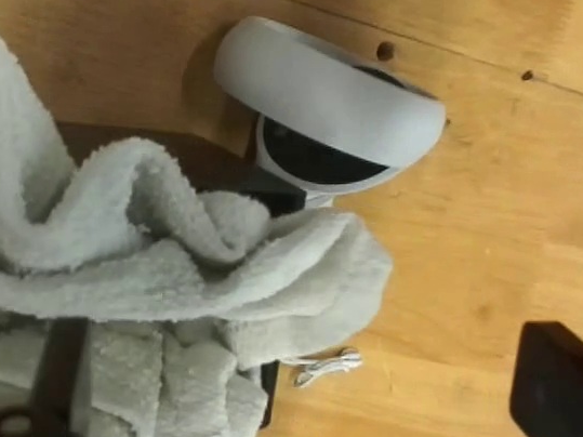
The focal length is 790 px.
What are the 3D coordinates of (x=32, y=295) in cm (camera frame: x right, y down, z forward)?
(-5.6, 1.7, 16.5)

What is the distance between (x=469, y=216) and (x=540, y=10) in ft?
0.342

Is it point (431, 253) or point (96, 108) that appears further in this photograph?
point (431, 253)

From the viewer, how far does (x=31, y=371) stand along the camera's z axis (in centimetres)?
16.4

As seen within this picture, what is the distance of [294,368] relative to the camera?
40.9 centimetres

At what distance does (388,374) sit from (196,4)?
0.710 feet

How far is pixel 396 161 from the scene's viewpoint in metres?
0.307

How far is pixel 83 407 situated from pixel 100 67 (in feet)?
0.752

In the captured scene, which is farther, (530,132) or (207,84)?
(530,132)

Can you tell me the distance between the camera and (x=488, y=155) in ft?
1.378

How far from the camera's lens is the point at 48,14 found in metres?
0.323

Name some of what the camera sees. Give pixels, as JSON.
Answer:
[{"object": "towel", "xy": [120, 270]}]

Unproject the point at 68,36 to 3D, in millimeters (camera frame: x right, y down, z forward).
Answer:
(-94, -78, 328)

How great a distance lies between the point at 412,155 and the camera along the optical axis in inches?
12.18

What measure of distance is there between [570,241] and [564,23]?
0.375 ft

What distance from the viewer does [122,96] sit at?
1.126 ft

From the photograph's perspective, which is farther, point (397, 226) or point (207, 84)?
point (397, 226)

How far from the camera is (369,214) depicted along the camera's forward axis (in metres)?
0.404
